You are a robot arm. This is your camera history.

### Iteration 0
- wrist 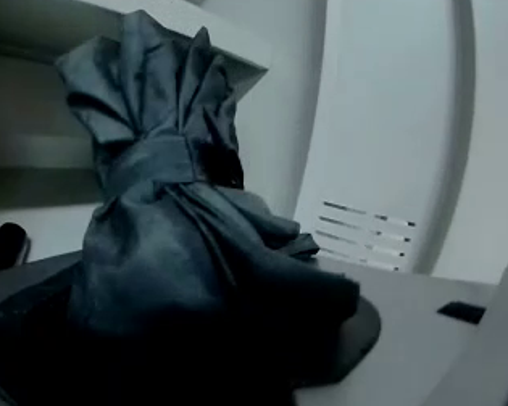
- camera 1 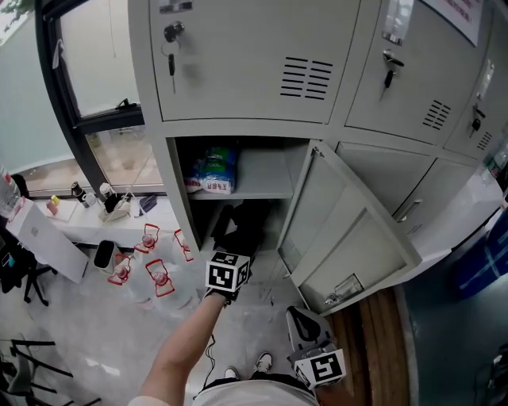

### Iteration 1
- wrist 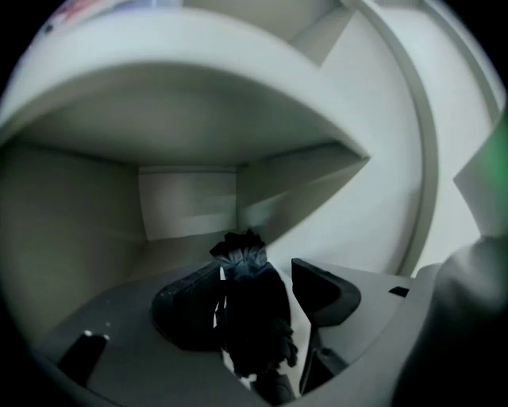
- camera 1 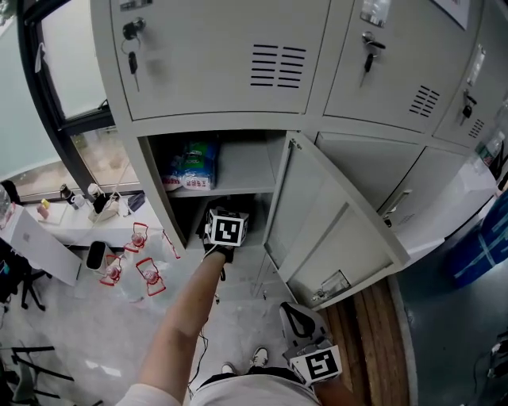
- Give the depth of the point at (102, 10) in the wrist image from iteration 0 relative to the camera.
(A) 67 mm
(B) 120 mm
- A
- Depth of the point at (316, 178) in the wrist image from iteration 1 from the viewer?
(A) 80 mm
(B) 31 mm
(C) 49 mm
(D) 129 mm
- D
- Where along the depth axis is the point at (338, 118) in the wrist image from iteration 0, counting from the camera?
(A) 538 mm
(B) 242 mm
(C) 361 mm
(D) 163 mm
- D
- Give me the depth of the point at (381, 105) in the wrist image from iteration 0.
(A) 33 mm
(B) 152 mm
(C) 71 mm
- B
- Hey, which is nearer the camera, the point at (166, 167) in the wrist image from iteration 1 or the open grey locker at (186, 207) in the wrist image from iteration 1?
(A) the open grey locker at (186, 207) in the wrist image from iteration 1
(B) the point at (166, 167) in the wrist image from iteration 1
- B
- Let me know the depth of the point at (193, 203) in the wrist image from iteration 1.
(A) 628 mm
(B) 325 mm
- B
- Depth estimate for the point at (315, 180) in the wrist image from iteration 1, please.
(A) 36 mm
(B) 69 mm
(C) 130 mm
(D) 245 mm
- C
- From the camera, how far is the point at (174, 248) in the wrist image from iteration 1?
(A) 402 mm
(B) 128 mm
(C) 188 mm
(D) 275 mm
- D
